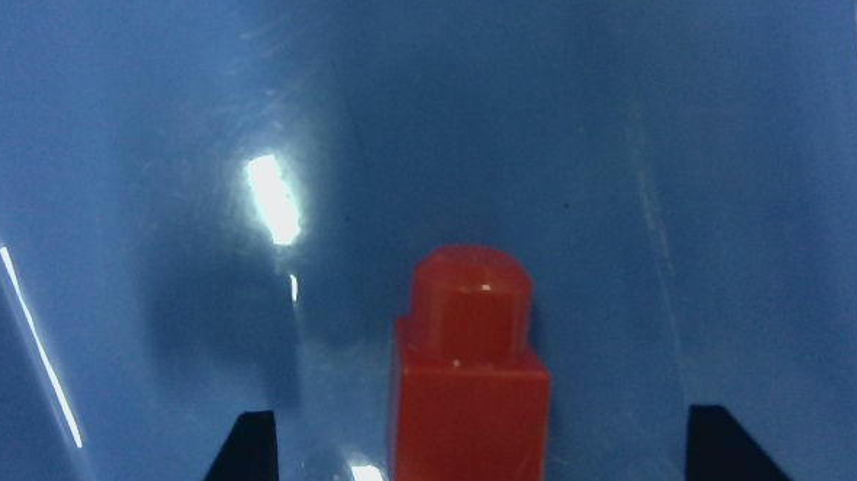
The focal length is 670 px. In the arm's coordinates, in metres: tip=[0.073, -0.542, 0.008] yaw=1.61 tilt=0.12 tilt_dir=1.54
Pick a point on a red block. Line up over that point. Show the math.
Red block: at (471, 391)
Where the gripper would land: (477, 424)
Error right in the picture ~ -0.004 m
Error up in the picture ~ 0.017 m
Picture right, in the arm's axes = (cos(yaw), sin(yaw)) = (cos(1.61), sin(1.61)) = (-0.039, 0.999)
Picture up, in the arm's axes = (-sin(yaw), cos(yaw)) = (-0.999, -0.039)
Move = error right * picture right + error up * picture up = -0.004 * (-0.039, 0.999) + 0.017 * (-0.999, -0.039) = (-0.017, -0.005) m
Target = tip + move = (0.073, -0.542) + (-0.017, -0.005) = (0.056, -0.547) m
Length of the move = sqrt((-0.017)**2 + (-0.005)**2) = 0.018 m
Lined up before moving (within 0.02 m)? 0.018 < 0.02, so yes
